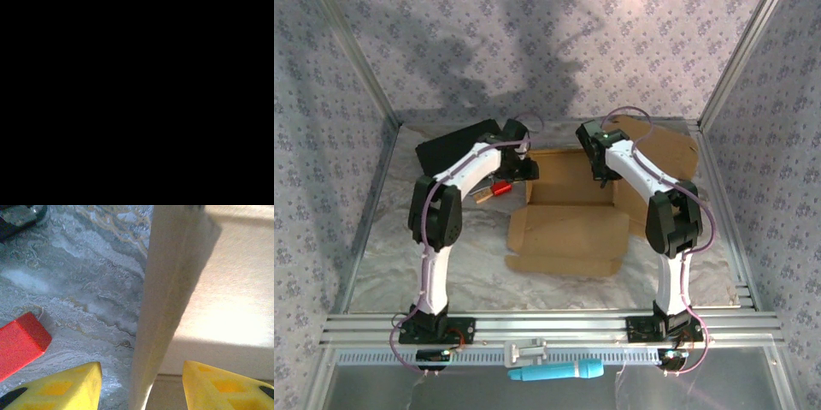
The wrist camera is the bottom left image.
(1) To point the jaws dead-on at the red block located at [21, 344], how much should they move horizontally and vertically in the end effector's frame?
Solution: Roughly 7.9 centimeters left and 0.2 centimeters up.
